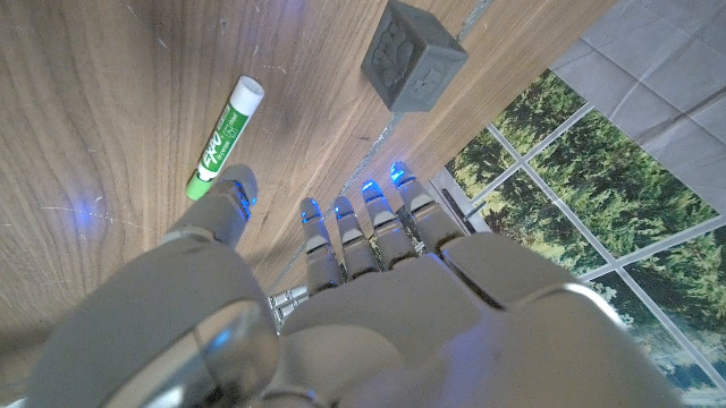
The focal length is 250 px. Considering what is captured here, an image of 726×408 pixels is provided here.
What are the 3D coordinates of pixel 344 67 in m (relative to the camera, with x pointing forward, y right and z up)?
(0.220, -0.011, 0.114)

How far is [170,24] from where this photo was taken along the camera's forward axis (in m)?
0.142

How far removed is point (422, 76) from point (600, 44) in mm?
369

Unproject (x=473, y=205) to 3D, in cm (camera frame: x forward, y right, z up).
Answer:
(52.4, 24.0, 0.8)

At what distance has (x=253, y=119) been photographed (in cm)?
21.9

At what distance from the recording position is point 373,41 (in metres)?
0.210

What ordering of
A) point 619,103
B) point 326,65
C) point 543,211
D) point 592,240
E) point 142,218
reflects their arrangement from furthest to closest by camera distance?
1. point 543,211
2. point 592,240
3. point 619,103
4. point 142,218
5. point 326,65

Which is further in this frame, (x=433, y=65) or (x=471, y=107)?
(x=471, y=107)

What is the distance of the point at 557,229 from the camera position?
1.402 feet

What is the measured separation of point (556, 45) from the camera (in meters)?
0.368

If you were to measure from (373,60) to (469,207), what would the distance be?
40.0 centimetres

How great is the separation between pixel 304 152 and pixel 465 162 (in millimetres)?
371

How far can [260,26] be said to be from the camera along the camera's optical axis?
6.45 inches

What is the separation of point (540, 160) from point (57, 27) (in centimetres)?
55.4

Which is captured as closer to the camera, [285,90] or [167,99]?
[167,99]

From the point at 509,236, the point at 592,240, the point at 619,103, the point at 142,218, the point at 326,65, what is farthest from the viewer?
the point at 509,236

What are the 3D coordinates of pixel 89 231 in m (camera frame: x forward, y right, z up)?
(0.233, -0.246, -0.018)

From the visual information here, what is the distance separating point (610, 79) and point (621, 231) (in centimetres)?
20.2

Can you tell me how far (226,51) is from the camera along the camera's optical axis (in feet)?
0.545

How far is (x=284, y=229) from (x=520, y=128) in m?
0.444

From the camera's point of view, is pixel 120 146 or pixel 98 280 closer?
pixel 120 146

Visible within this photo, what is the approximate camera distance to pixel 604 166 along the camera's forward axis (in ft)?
1.232

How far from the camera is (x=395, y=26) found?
19.3cm
